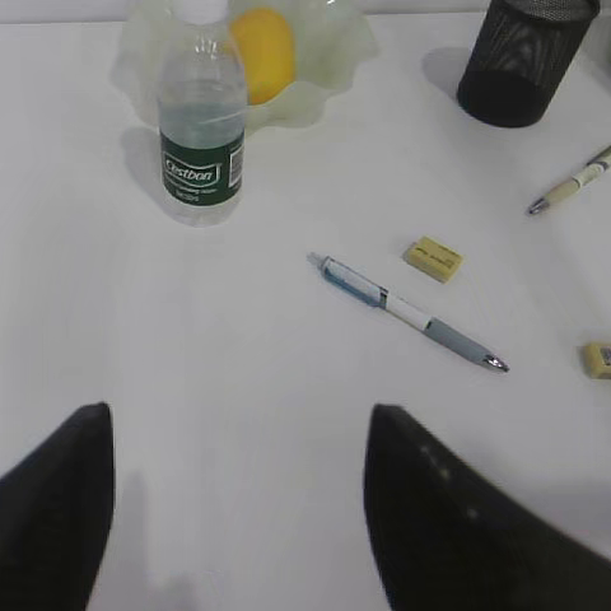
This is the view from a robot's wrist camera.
Looking from the camera, where would a wedge on the bottle at (x=203, y=85) stop it from drifting sideways into the yellow eraser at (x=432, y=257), right or left?
Answer: Right.
Should the operator aim the camera further left or right to frame the yellow eraser in the middle?
Answer: Right.
Looking from the bottom of the picture upward, is the yellow eraser seen later than the bottle at (x=203, y=85)?
Answer: No.
A puck slides from the bottle at (x=203, y=85) horizontally toward the right border of the image. Will it go over the image's central vertical line?
Answer: Yes.
